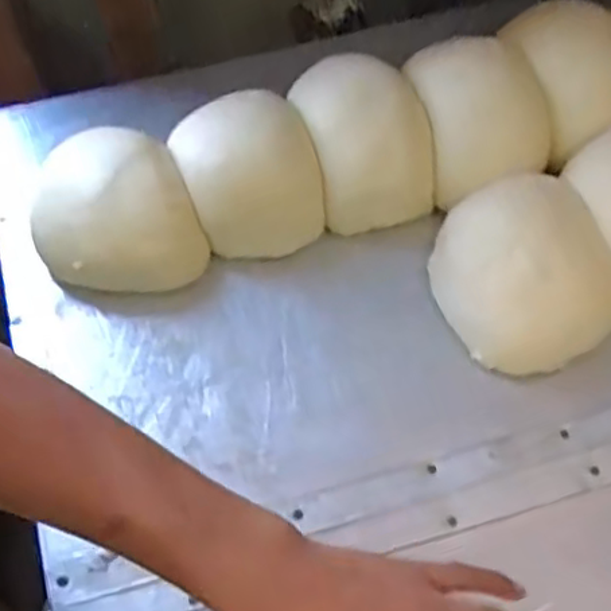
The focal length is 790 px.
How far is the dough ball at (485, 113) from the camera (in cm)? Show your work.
Edges: (459, 37), (494, 180)
Actual size ≈ 11.3 cm
Size in the image = sqrt((494 - 459)^2 + (180 - 37)^2) = 147 px
Distance from the camera = focal length * actual size / size in the image = 790 * 11.3 / 147 = 60.7 cm
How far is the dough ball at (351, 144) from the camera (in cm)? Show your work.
Edges: (337, 54), (392, 226)
Actual size ≈ 13.8 cm
Size in the image = sqrt((392 - 337)^2 + (226 - 54)^2) = 181 px
Distance from the camera = focal length * actual size / size in the image = 790 * 13.8 / 181 = 60.2 cm
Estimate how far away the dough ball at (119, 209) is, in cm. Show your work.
Edges: (31, 235), (205, 236)
Actual size ≈ 13.0 cm
Size in the image = sqrt((205 - 31)^2 + (236 - 235)^2) = 174 px
Distance from the camera = focal length * actual size / size in the image = 790 * 13.0 / 174 = 59.0 cm
